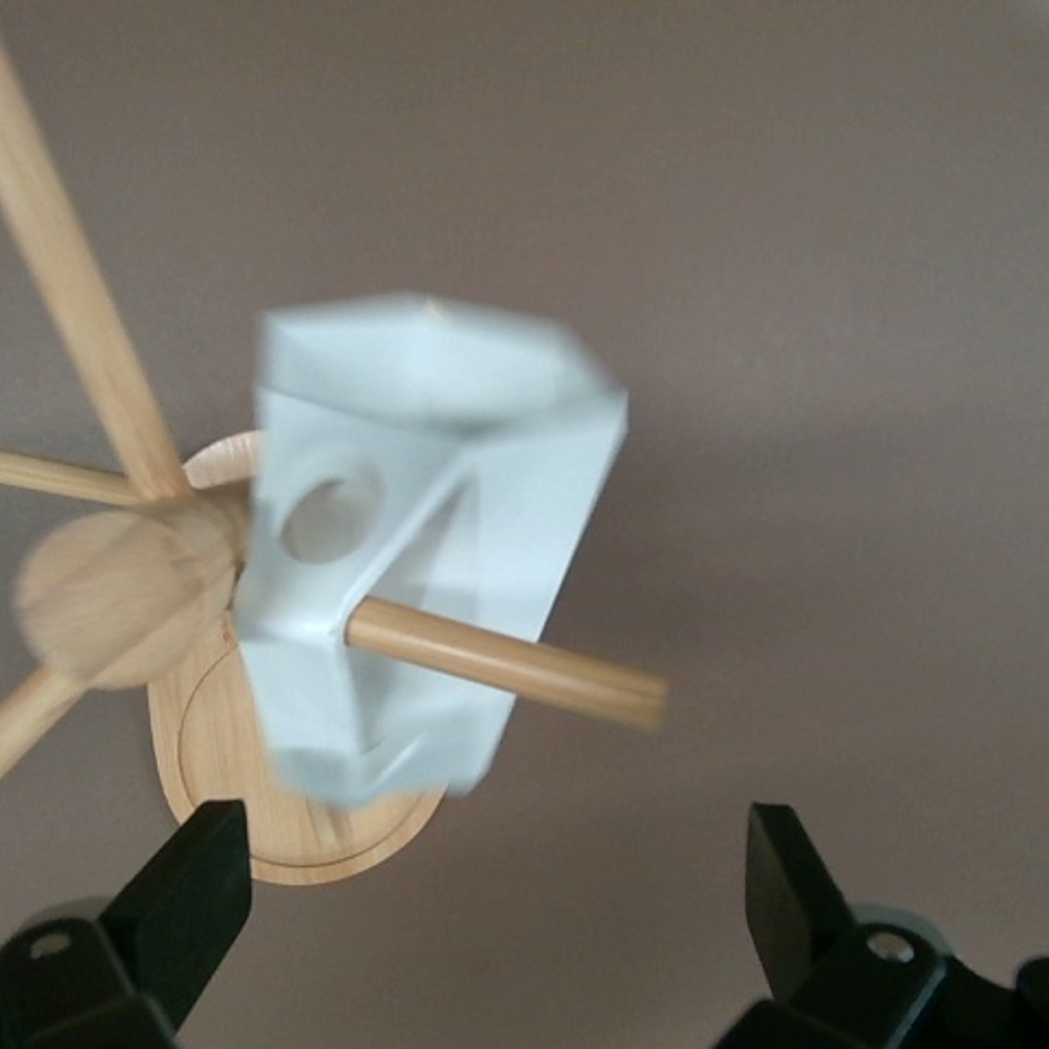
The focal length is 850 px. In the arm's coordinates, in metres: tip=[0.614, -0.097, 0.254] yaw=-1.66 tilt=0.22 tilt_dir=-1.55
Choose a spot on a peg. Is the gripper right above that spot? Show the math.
Peg: at (523, 674)
Where the gripper would land: (414, 629)
Offset right in the picture ~ 0.001 m
Offset up in the picture ~ 0.040 m (as if seen from straight overhead; perspective puts the point's pixel below the landing spot)
Picture right, in the arm's axes = (cos(yaw), sin(yaw)) = (cos(-1.66), sin(-1.66)) = (-0.089, -0.996)
Picture up, in the arm's axes = (-sin(yaw), cos(yaw)) = (0.996, -0.089)
Move = offset right * picture right + offset up * picture up = 0.001 * (-0.089, -0.996) + 0.040 * (0.996, -0.089) = (0.040, -0.005) m
New position = tip + move = (0.614, -0.097) + (0.040, -0.005) = (0.654, -0.102) m
Distance to move = sqrt(0.040**2 + (-0.005)**2) = 0.040 m
Lined up (within 0.02 m)? 0.040 >= 0.02, so no
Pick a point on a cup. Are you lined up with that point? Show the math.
Cup: at (425, 525)
Where the gripper would land: (414, 629)
Offset right in the picture ~ -0.013 m
Offset up in the picture ~ 0.064 m
Picture right, in the arm's axes = (cos(yaw), sin(yaw)) = (cos(-1.66), sin(-1.66)) = (-0.089, -0.996)
Picture up, in the arm's axes = (-sin(yaw), cos(yaw)) = (0.996, -0.089)
Move = offset right * picture right + offset up * picture up = -0.013 * (-0.089, -0.996) + 0.064 * (0.996, -0.089) = (0.065, 0.007) m
New position = tip + move = (0.614, -0.097) + (0.065, 0.007) = (0.679, -0.090) m
Distance to move = sqrt(0.065**2 + 0.007**2) = 0.065 m
Lined up (within 0.02 m)? 0.065 >= 0.02, so no
